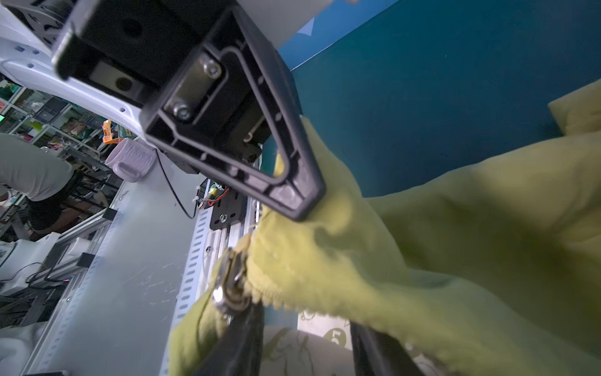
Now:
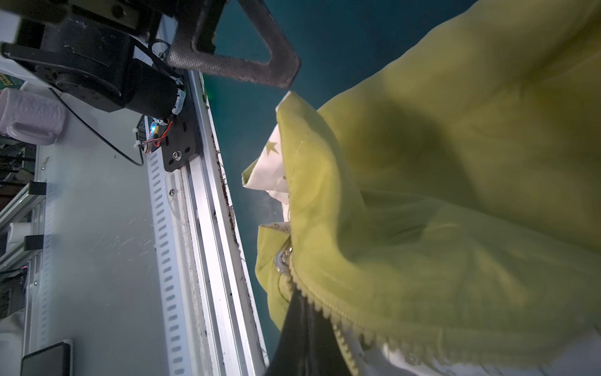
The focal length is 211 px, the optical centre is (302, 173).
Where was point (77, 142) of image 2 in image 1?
[152, 185]
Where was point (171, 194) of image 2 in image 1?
[207, 250]
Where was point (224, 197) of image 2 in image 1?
hidden
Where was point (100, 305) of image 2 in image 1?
[108, 343]
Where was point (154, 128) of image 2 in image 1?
[212, 189]
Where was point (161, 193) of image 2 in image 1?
[200, 247]
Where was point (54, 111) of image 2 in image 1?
[148, 158]
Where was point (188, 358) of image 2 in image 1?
out of view
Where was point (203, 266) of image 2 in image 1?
hidden
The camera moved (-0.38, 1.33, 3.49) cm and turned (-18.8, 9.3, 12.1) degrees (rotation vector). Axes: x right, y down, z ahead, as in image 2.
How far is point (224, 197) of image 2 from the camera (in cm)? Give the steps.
Same point in image 1: hidden, so can't triangulate
Estimated depth ≈ 26.9 cm
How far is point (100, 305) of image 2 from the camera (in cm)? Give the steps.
Same point in image 1: (108, 343)
Lens distortion: small, but non-square pixels can throw off triangulation
Estimated depth ≈ 33.8 cm
